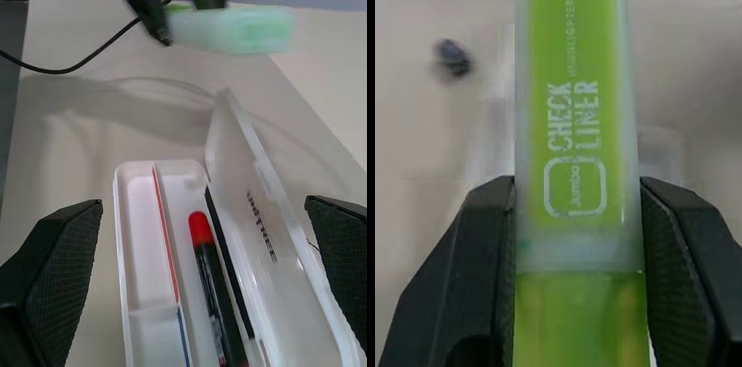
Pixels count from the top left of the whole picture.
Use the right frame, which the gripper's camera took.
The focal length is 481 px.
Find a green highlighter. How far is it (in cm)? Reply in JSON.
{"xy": [572, 147], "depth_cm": 9.0}
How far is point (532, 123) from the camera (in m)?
0.093
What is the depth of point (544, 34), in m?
0.099
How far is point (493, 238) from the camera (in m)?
0.070
